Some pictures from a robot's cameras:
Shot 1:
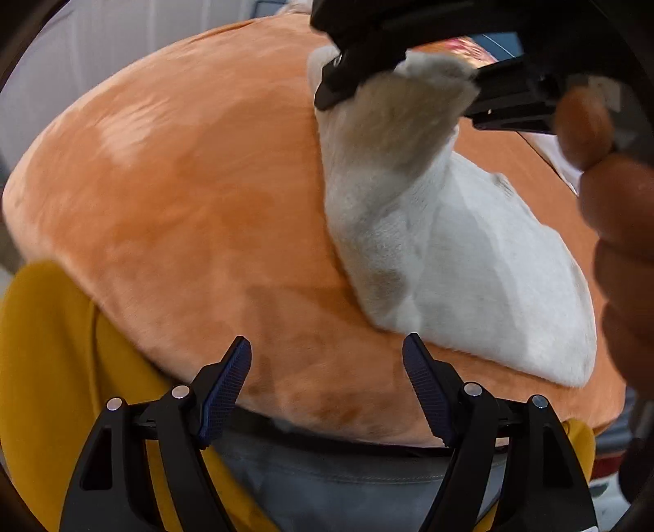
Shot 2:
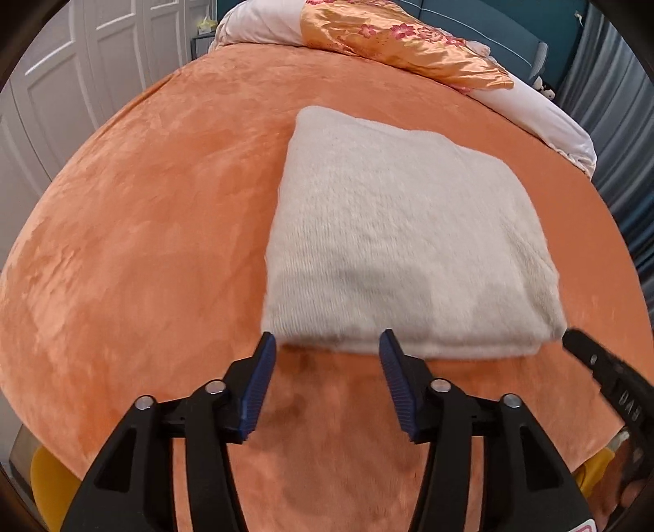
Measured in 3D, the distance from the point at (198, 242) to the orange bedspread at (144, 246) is 0.058 meters.
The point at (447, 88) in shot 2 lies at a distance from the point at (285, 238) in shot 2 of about 0.822 meters.
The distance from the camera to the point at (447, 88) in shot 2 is 0.576 meters.
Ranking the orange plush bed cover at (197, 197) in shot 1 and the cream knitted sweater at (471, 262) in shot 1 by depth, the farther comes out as the cream knitted sweater.
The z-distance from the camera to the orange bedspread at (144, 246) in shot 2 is 0.181 meters.
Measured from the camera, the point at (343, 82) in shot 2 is 0.427 meters away.
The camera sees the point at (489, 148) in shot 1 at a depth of 0.393 meters.
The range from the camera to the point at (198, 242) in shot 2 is 0.191 meters.
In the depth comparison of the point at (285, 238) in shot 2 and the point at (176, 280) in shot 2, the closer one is the point at (285, 238) in shot 2.
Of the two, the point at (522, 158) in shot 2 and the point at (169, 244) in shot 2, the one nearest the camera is the point at (169, 244) in shot 2.
